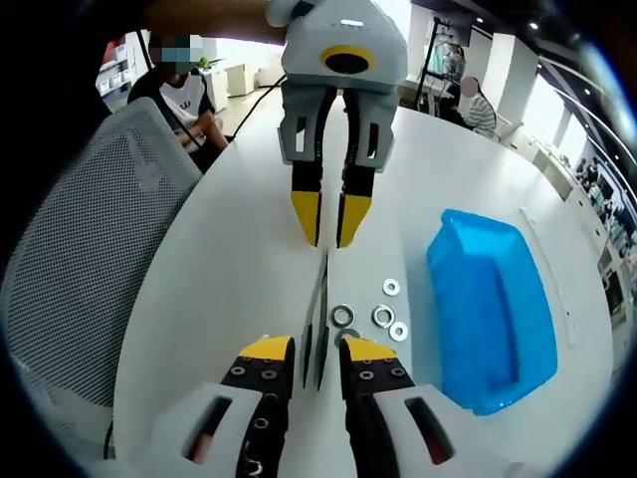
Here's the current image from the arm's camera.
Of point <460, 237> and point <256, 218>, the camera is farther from point <256, 218>.
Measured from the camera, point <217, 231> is 199 mm away.
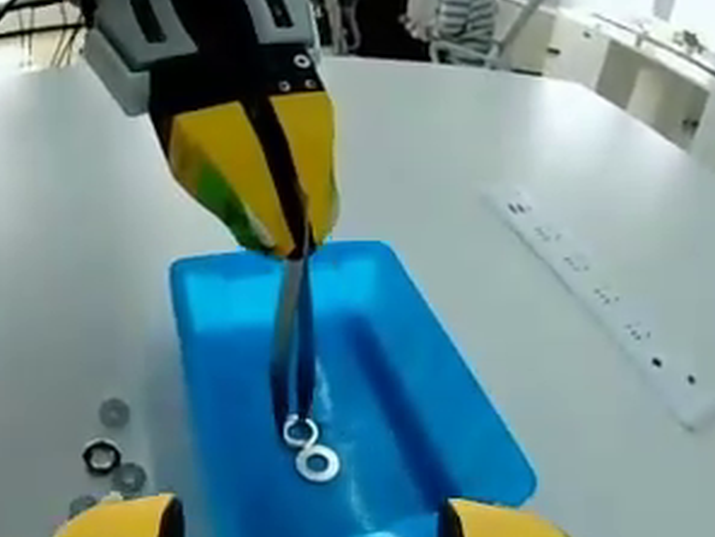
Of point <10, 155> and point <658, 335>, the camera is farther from point <10, 155>.
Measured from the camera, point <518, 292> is 365 mm away.
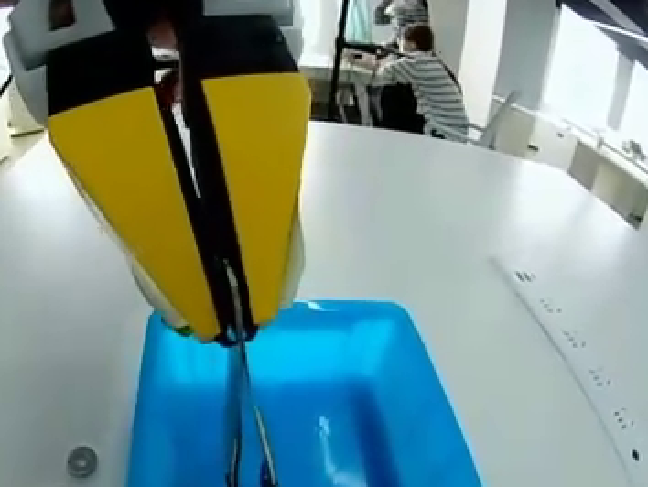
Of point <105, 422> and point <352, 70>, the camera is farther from point <352, 70>.
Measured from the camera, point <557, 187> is 713 mm away.
